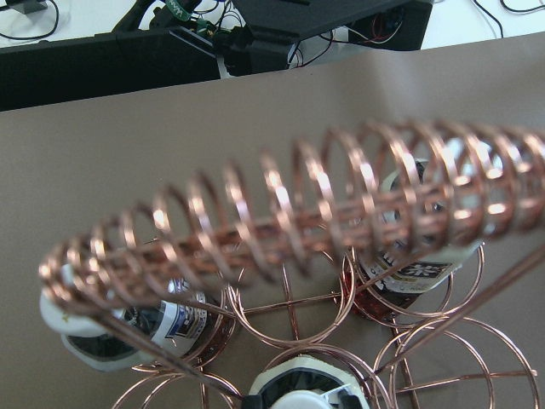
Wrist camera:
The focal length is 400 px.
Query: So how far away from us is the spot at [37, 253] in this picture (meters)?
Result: 0.398 m
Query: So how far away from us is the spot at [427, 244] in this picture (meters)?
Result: 0.121 m
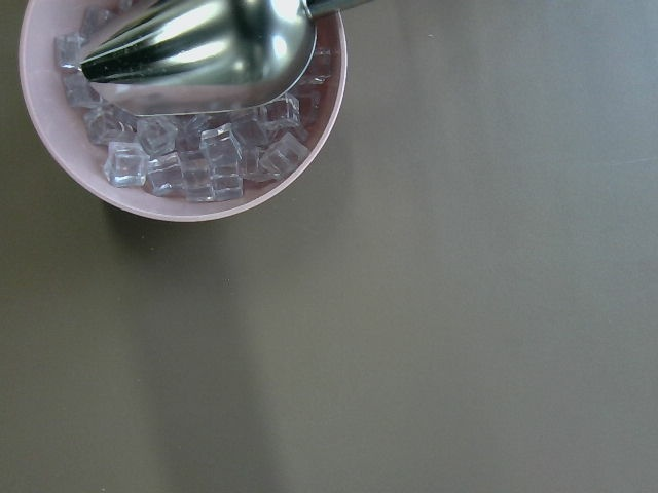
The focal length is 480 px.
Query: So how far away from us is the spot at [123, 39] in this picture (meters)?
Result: 0.290 m
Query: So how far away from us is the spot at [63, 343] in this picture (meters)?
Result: 0.385 m
